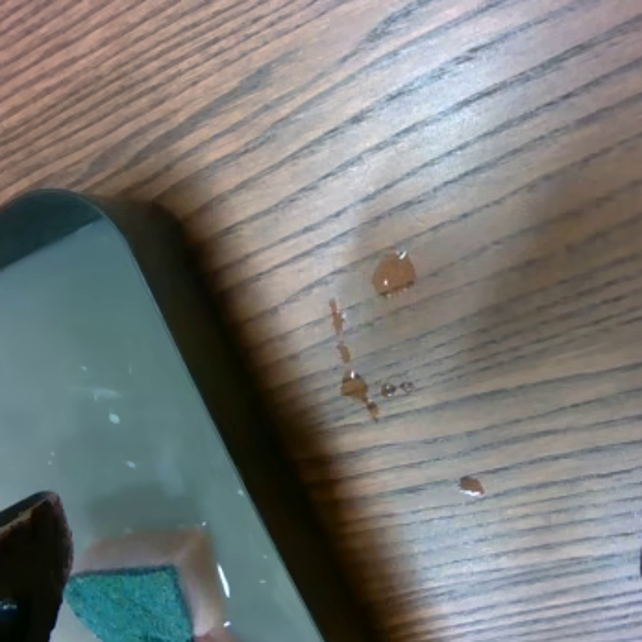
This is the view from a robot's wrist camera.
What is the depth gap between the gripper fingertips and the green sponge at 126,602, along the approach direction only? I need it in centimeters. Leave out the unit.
8.2
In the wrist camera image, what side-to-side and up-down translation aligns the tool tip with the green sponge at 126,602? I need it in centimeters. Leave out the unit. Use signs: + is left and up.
[8.4, -11.9]
